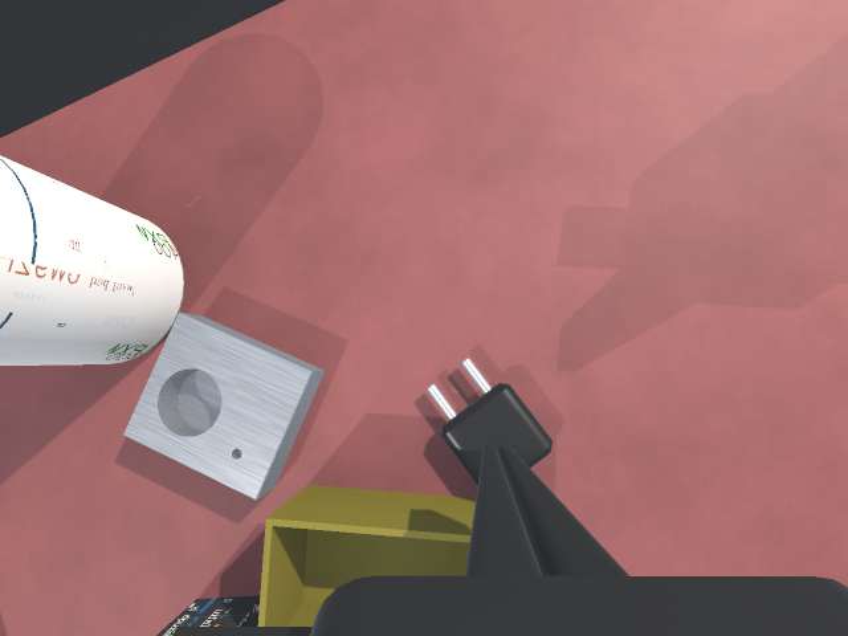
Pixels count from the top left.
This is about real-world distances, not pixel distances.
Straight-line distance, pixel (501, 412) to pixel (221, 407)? 12 cm
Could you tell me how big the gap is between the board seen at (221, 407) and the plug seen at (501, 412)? 5 cm
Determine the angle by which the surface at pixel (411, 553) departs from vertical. 90 degrees
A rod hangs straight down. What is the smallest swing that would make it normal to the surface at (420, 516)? 90 degrees
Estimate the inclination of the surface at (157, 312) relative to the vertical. 0 degrees
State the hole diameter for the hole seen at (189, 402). 3 cm
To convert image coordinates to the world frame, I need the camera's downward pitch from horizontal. 83 degrees
